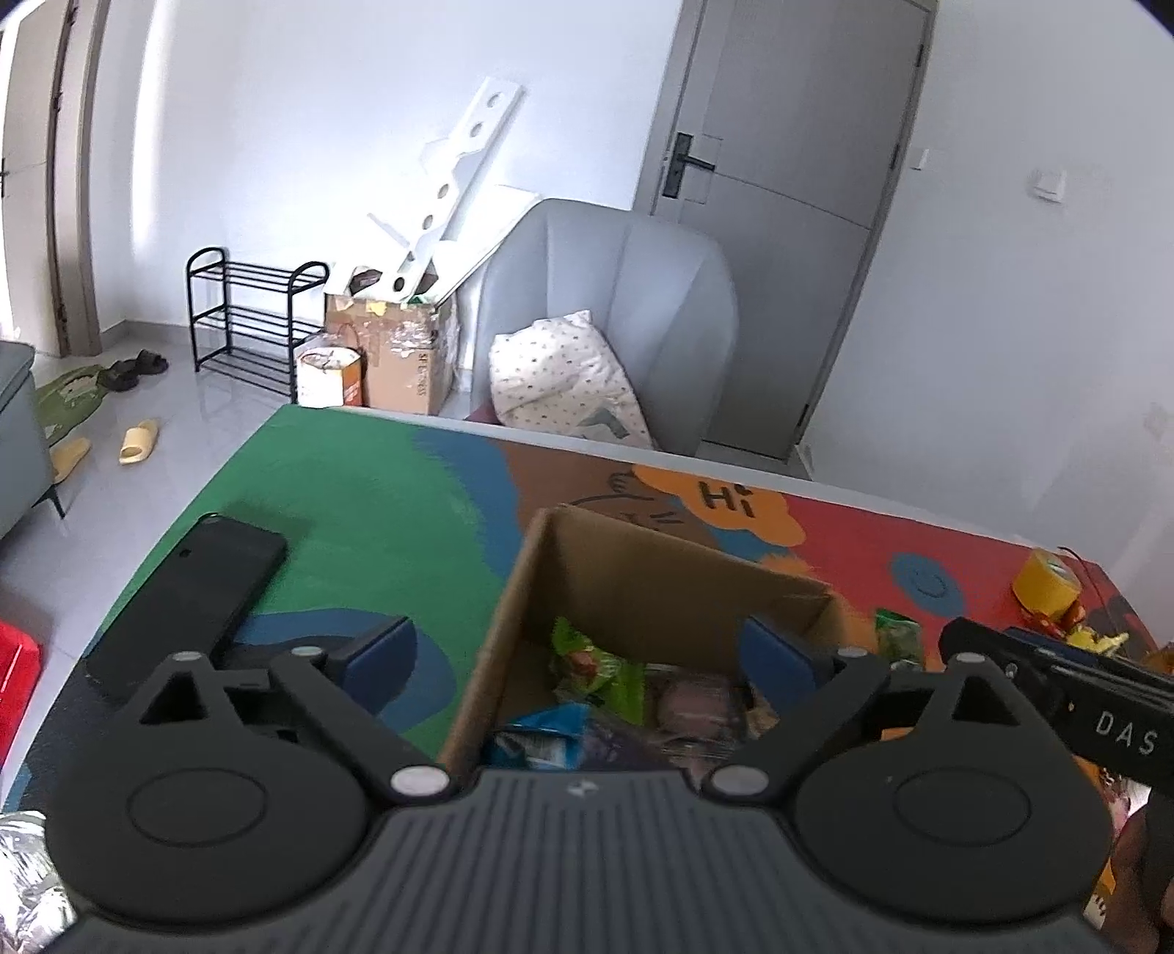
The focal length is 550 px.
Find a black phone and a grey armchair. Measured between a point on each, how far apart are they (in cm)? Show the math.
Black phone: at (193, 601), depth ~ 26.4 cm
Grey armchair: at (654, 282), depth ~ 97.1 cm
Offset in the image plane ~ 59.1 cm
Depth offset = 97.1 - 26.4 = 70.7 cm
Total distance = sqrt(offset in the image plane**2 + depth offset**2) = sqrt(59.1**2 + 70.7**2) = 92.1 cm
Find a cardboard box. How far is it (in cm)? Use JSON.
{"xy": [650, 597], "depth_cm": 27.3}
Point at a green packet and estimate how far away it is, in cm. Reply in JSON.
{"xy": [605, 680], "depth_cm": 26.6}
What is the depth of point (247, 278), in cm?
179.3
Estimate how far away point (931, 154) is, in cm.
123.5
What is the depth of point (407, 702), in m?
0.267
